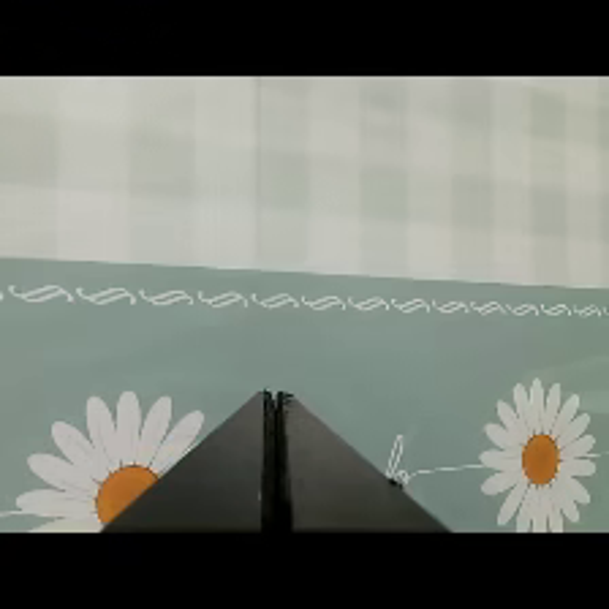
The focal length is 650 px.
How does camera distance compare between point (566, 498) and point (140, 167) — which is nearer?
point (140, 167)

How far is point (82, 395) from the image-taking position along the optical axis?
1.162ft

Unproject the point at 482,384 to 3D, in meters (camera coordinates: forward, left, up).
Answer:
(0.477, -0.145, -0.051)

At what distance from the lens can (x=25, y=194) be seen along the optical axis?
347mm

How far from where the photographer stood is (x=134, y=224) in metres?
0.372

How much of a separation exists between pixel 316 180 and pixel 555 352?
0.240 metres

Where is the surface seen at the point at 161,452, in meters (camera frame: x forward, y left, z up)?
(0.371, 0.069, -0.078)

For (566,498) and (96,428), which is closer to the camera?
(96,428)

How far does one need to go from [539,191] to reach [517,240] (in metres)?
0.045

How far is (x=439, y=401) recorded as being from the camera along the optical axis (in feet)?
1.506

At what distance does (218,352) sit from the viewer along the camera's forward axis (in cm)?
39.0

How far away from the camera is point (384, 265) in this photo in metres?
0.445

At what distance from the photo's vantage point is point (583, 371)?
0.522m

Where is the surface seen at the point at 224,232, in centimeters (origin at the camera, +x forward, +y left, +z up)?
(39.5, 3.6, 5.0)

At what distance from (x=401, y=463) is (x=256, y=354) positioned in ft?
0.423

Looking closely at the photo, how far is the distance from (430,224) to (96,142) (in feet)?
0.765

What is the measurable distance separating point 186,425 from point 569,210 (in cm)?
35.1

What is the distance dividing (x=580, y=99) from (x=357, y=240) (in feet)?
0.808

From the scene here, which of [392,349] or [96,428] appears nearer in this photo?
[96,428]

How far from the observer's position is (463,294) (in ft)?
1.554

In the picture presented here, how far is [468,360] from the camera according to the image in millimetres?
473
